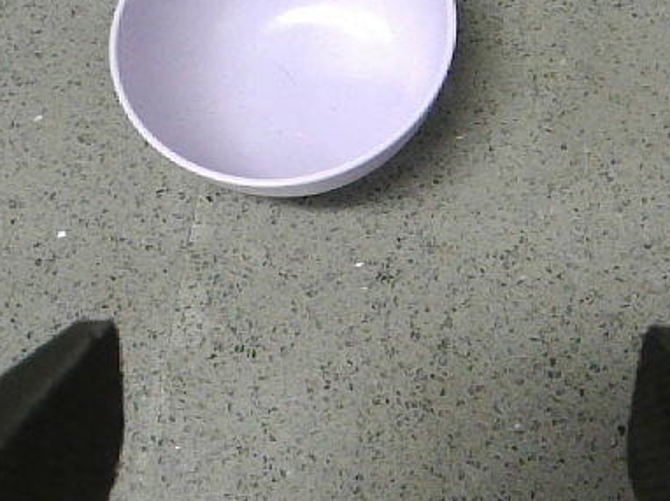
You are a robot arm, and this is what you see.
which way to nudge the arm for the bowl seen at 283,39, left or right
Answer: Left, judging by the image.
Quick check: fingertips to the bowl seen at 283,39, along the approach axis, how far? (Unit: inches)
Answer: Still 10.8 inches.
